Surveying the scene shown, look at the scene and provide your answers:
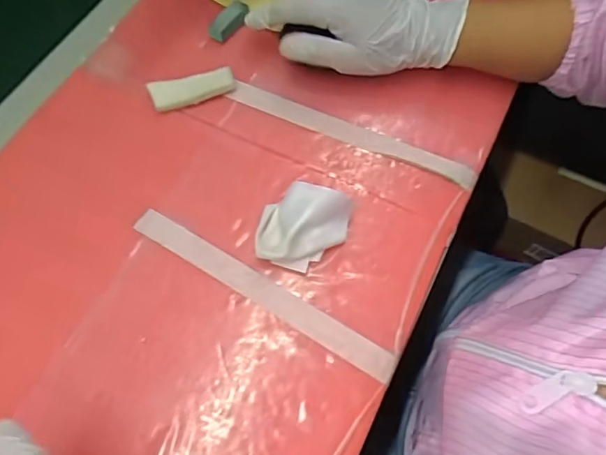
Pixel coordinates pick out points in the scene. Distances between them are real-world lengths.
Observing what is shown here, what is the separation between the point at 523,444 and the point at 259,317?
0.575ft

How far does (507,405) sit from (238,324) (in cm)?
17.3

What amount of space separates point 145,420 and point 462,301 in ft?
1.032

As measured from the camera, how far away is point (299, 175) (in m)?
0.379

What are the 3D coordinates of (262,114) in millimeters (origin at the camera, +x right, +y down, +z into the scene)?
(-33, -93, 403)

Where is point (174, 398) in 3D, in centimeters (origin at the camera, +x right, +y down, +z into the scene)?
(-8.1, 10.9, 31.2)

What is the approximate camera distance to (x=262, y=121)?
401 millimetres

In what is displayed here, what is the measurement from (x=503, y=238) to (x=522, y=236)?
0.94 inches

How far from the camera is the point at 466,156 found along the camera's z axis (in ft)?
1.282

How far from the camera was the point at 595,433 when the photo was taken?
0.685 ft

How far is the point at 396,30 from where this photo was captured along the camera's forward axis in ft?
1.223

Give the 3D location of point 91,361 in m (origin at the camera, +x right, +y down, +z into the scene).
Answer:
(-0.138, 0.087, 0.319)

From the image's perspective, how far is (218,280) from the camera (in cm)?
34.5

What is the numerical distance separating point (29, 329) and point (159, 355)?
3.49 inches

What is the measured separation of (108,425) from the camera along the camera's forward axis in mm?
304

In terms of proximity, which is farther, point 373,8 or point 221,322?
point 373,8

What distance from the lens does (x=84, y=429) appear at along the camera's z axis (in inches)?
11.89

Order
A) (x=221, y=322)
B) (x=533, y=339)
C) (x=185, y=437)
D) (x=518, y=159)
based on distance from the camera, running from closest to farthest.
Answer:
1. (x=533, y=339)
2. (x=185, y=437)
3. (x=221, y=322)
4. (x=518, y=159)

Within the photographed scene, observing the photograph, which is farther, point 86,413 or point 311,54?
point 311,54

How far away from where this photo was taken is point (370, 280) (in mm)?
346

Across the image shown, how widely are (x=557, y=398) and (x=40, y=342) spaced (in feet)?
1.000

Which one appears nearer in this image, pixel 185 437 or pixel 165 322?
pixel 185 437

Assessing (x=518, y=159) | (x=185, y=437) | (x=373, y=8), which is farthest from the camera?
(x=518, y=159)
